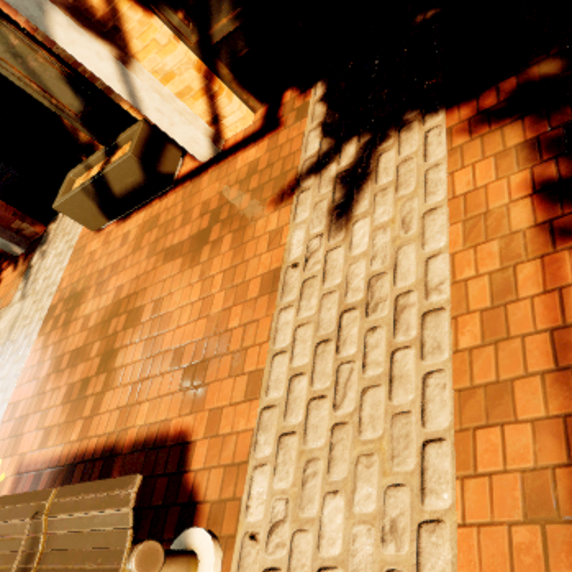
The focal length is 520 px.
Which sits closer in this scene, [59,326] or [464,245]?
[464,245]

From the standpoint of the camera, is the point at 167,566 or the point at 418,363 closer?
the point at 418,363

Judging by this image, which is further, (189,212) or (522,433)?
(189,212)

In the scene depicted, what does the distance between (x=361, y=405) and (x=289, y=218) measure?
5.92 feet

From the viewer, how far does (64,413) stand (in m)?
4.90

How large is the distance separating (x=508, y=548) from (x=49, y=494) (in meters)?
2.51

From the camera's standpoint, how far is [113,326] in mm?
5104

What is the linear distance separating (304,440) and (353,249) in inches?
47.5

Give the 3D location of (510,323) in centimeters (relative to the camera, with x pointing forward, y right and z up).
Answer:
(227, 104, -17)

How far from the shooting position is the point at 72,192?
239 inches

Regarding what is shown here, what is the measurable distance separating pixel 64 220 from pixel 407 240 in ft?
19.7

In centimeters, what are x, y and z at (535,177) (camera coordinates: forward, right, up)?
(259, 130, 56)

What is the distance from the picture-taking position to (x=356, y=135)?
390cm

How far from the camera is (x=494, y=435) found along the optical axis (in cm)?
206

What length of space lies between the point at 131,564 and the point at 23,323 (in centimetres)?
497

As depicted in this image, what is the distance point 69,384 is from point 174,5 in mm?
3422

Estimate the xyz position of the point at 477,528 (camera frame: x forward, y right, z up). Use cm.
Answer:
(193, 76, -96)

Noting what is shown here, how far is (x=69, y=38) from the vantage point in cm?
471

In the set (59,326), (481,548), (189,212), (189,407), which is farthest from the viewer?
(59,326)

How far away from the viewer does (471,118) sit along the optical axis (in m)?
3.16

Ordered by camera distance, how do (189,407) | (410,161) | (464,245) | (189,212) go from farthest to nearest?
(189,212) > (189,407) > (410,161) > (464,245)

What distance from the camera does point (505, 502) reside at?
1.90 meters

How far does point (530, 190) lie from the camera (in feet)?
8.42
